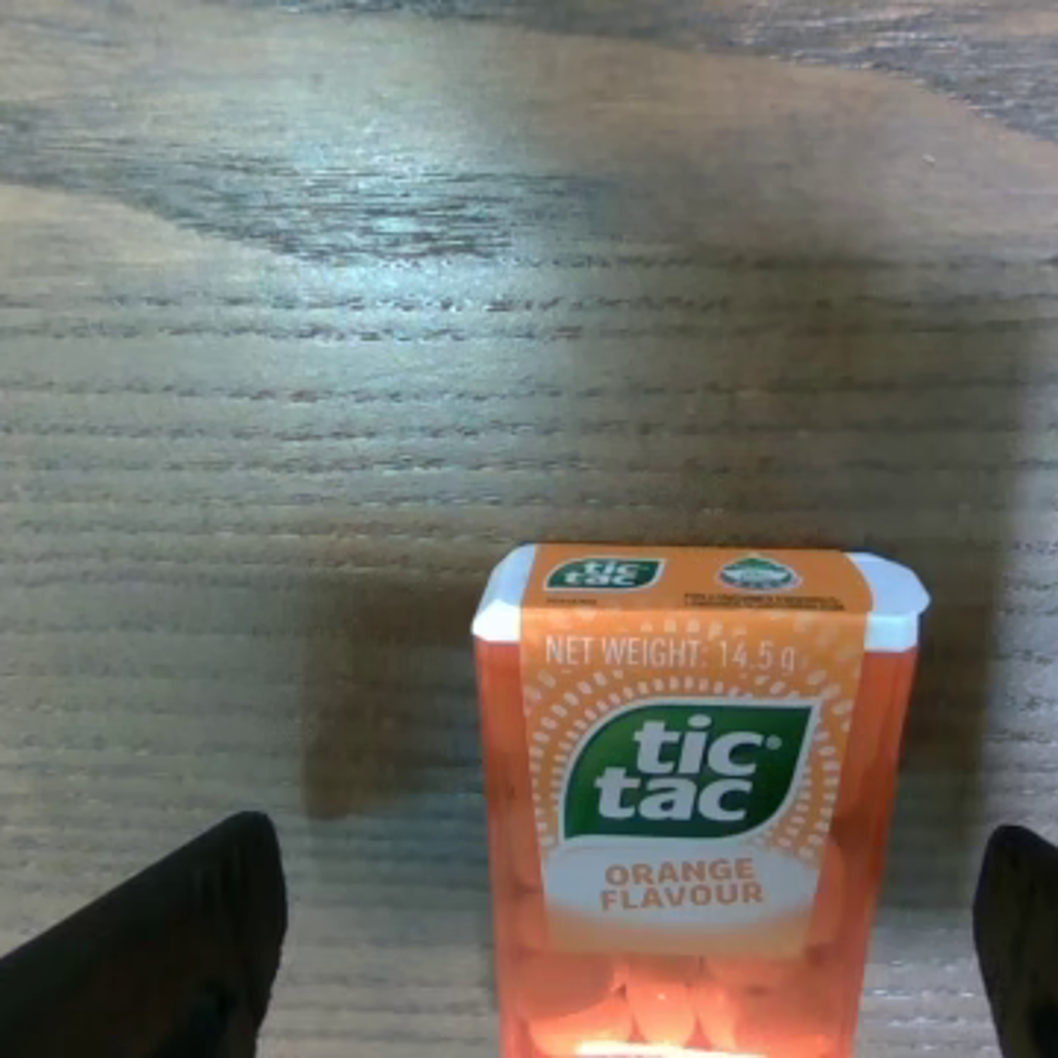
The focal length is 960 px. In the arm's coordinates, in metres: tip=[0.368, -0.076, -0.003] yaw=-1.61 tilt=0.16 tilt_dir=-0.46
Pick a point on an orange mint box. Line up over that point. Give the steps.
Orange mint box: at (697, 671)
Spot straight below the gripper: (611, 884)
Gap right in the image ≈ 0.008 m
Gap up in the image ≈ 0.028 m
Image right, in the arm's axes = (cos(yaw), sin(yaw)) = (cos(-1.61), sin(-1.61)) = (-0.039, -0.999)
Image up, in the arm's axes = (-sin(yaw), cos(yaw)) = (0.999, -0.039)
Move = gap right * image right + gap up * image up = 0.008 * (-0.039, -0.999) + 0.028 * (0.999, -0.039) = (0.028, -0.009) m
New position = tip + move = (0.368, -0.076) + (0.028, -0.009) = (0.396, -0.085) m
Distance to move = sqrt(0.028^2 + (-0.009)^2) = 0.029 m
Lined up to begin with (within 0.02 m)? 0.029 >= 0.02, so no
